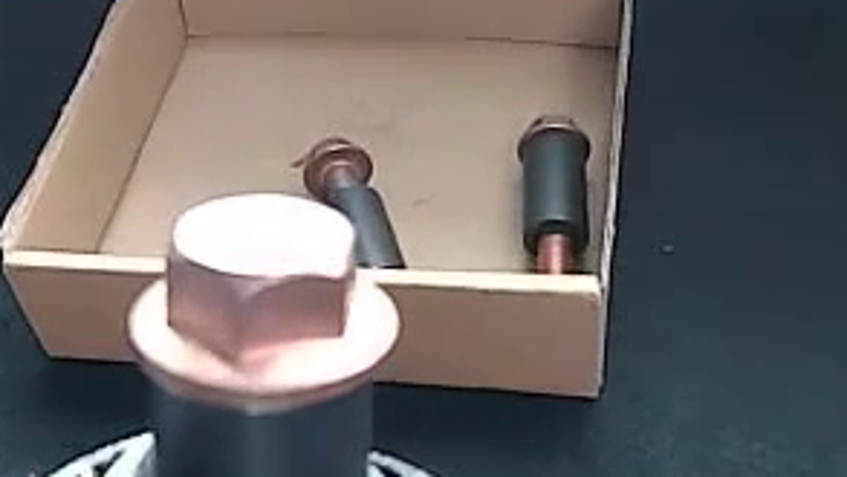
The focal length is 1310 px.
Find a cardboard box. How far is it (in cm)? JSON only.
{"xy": [255, 41], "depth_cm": 46.9}
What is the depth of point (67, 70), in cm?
47.8
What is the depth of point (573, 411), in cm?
34.4
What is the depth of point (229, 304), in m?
0.109
